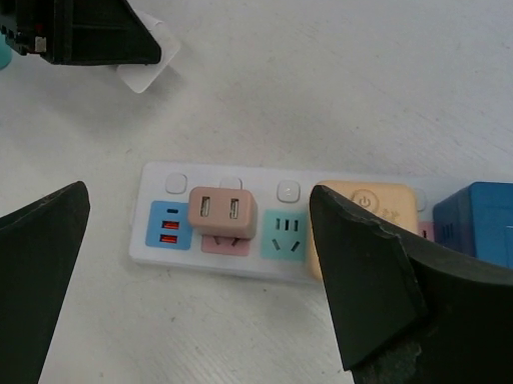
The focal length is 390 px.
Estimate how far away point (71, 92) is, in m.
0.382
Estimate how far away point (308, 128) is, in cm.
32.7
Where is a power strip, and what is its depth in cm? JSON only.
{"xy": [290, 193], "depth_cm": 27.9}
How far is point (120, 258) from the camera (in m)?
0.316
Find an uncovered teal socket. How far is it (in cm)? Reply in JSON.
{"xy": [287, 236], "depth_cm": 27.0}
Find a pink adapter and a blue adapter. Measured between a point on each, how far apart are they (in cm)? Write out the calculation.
Pink adapter: at (223, 214), depth ≈ 24.0 cm
Blue adapter: at (495, 220), depth ≈ 19.8 cm
Gap in the image plane ≈ 13.8 cm
Depth gap = 24.0 - 19.8 = 4.2 cm
Straight-line distance = sqrt(gap in the image plane^2 + depth gap^2) = sqrt(13.8^2 + 4.2^2) = 14.4 cm
